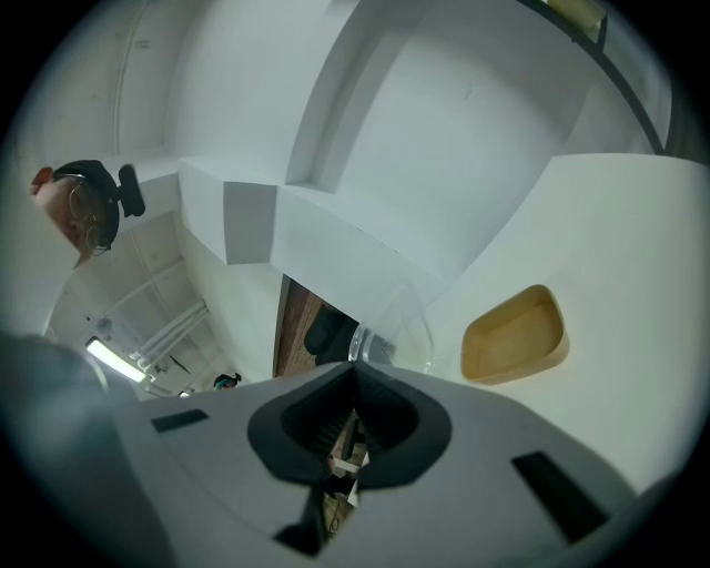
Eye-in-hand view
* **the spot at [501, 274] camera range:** 0.30 meters
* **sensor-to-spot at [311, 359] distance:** 1.65 meters
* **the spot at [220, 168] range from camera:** 0.53 meters
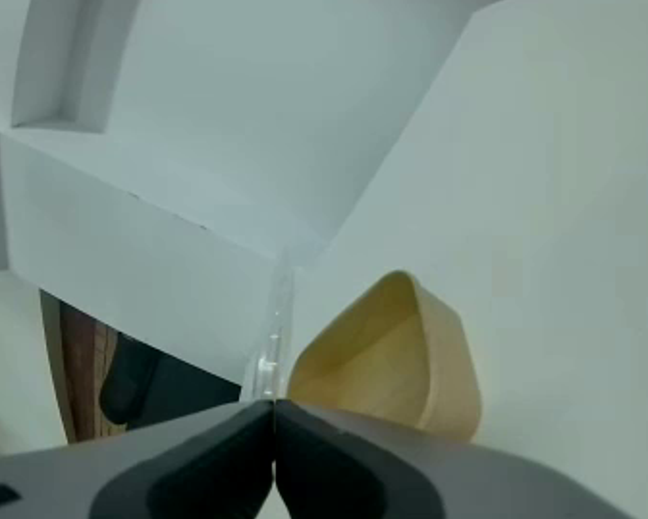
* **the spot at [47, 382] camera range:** 0.87 meters
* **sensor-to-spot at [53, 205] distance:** 0.44 meters
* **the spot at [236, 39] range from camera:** 0.48 meters
